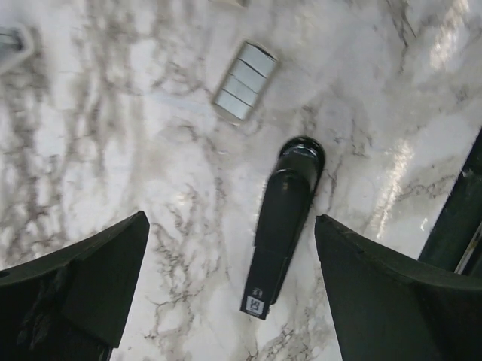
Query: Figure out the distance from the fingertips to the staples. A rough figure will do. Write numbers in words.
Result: Twelve centimetres
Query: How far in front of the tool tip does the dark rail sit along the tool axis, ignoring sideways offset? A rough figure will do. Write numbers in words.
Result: Three centimetres
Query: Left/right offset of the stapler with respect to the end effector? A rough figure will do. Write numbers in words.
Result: Three centimetres to the right
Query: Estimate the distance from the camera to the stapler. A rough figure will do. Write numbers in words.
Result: Eighteen centimetres
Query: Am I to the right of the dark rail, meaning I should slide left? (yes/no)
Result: No
